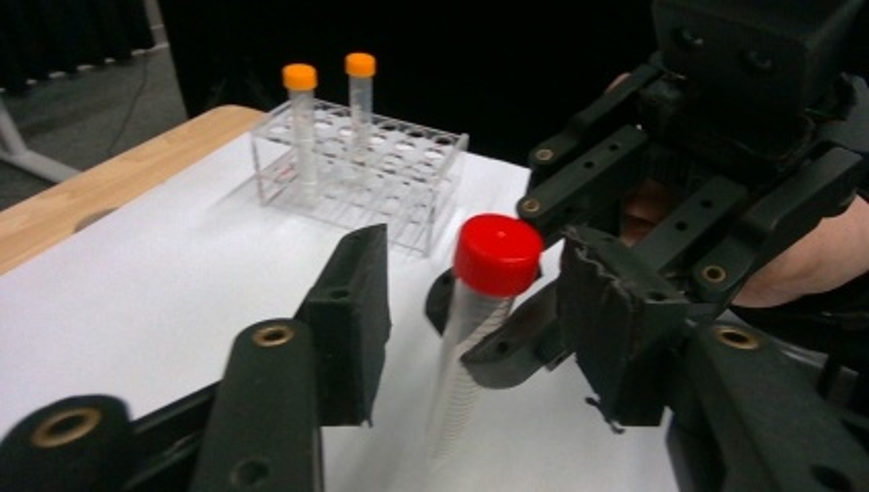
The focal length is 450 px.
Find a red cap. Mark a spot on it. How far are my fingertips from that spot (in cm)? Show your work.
Where the fingertips would meet: at (472, 276), depth ≈ 11.4 cm
Red cap: at (497, 261), depth ≈ 10.4 cm
Forward = object depth - fingertip depth = 10.4 - 11.4 = -1.0 cm
Right of the fingertips ≈ 0.5 cm
Down from the fingertips ≈ -0.4 cm
Total distance = √(forward² + right² + down²) = √((-1.0)² + 0.5² + (-0.4)²) = 1.2 cm
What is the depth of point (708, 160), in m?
0.137
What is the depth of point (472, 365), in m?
0.121
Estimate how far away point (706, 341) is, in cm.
6.4
